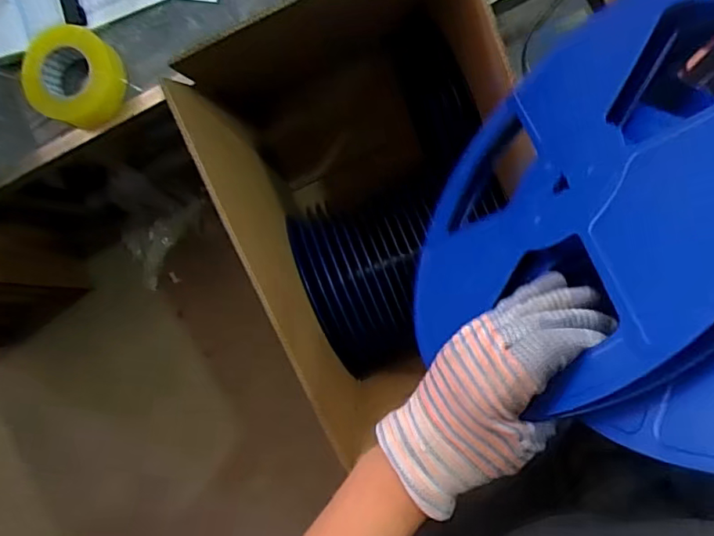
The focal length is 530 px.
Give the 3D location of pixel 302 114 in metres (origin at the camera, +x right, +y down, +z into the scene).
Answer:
(-0.112, -0.314, 1.096)

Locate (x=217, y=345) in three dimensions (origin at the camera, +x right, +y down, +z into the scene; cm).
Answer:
(-36.2, 20.2, 138.2)

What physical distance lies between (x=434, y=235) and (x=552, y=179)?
0.14m

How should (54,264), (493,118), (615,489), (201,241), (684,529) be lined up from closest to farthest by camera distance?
(684,529), (615,489), (493,118), (54,264), (201,241)

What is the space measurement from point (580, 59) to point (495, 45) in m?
0.21

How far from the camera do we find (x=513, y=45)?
120.1 cm

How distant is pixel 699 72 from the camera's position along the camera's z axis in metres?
0.38

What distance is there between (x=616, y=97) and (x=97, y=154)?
97.8 centimetres

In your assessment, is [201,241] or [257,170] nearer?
[257,170]

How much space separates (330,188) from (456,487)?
94.7 centimetres

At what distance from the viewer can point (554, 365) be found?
0.28m

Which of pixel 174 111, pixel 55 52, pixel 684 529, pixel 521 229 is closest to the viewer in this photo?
pixel 684 529

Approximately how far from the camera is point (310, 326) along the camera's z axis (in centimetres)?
80.5

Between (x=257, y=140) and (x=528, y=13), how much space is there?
2.161 ft

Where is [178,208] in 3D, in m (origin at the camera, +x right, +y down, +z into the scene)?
(-0.427, -0.142, 1.279)

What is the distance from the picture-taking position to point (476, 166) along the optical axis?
0.49 metres

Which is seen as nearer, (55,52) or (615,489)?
(615,489)

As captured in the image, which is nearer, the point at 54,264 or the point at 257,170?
the point at 257,170

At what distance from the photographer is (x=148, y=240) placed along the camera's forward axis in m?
1.25

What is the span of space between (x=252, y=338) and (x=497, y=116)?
1.12m

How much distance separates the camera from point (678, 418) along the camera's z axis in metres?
0.24

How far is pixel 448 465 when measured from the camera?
30.1 centimetres

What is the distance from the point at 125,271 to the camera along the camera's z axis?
124.1 cm
